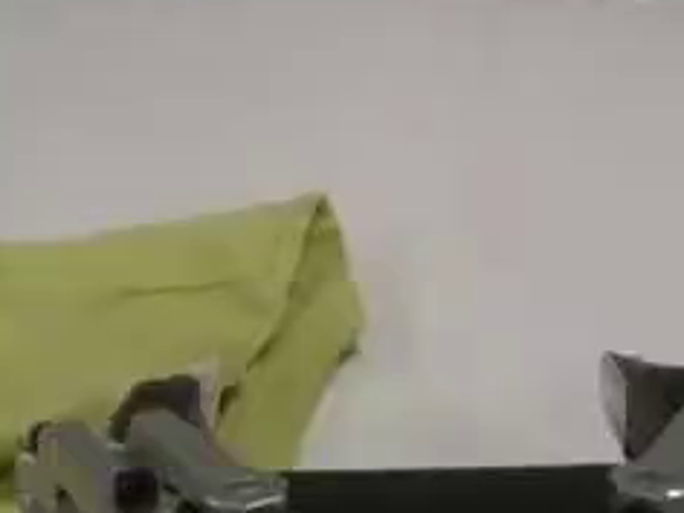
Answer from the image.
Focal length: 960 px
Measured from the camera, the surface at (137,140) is 42.1 centimeters away.
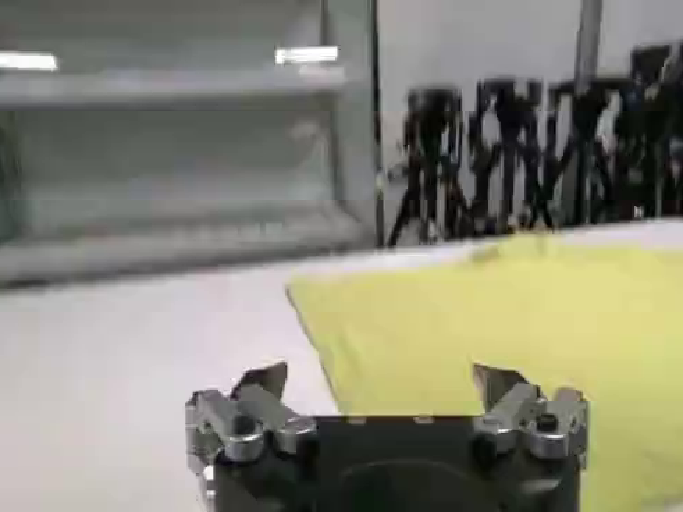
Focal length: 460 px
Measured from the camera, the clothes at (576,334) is 37.1 centimeters away.
